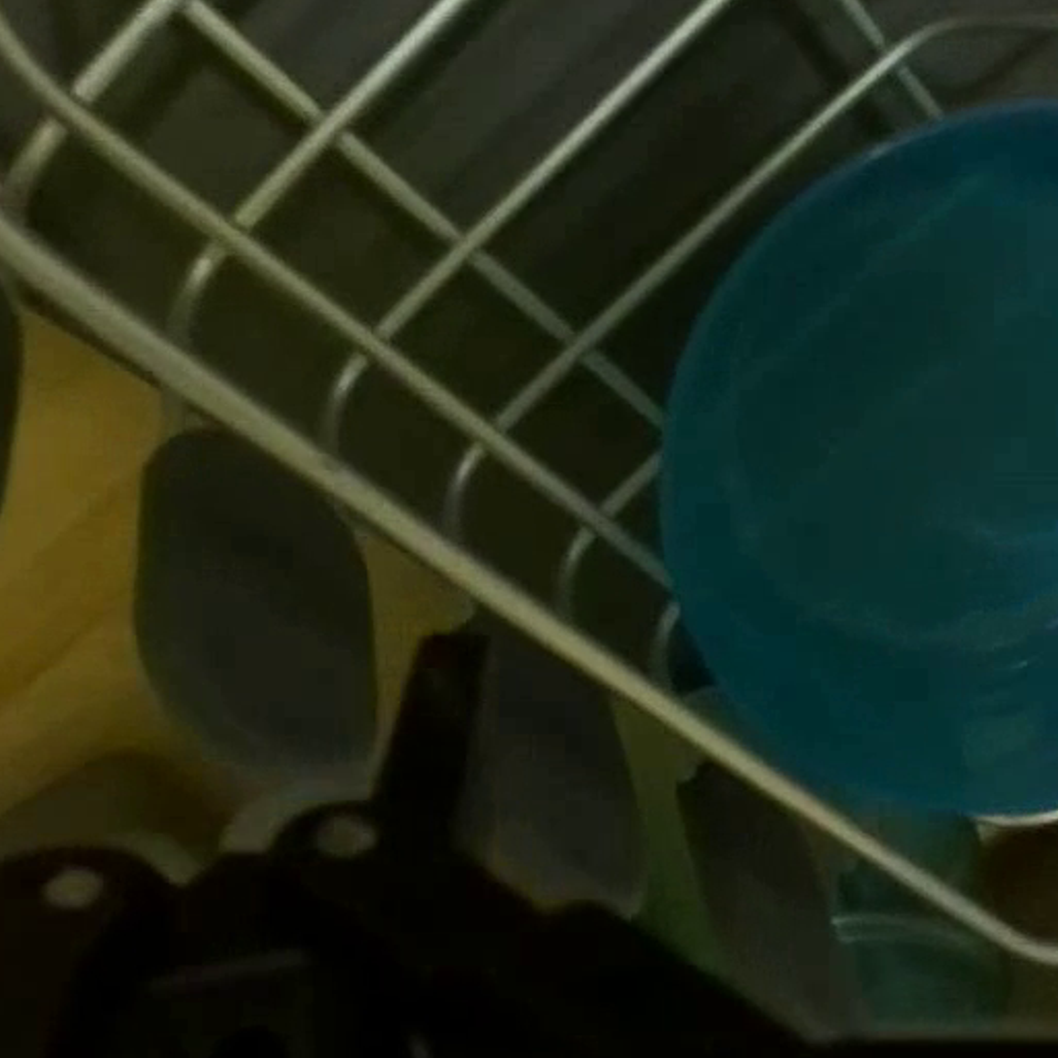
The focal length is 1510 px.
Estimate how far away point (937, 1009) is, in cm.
30.2
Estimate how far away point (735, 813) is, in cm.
28.3
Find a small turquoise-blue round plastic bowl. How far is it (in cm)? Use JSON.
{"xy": [1023, 434], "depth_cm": 29.4}
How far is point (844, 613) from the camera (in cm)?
29.2
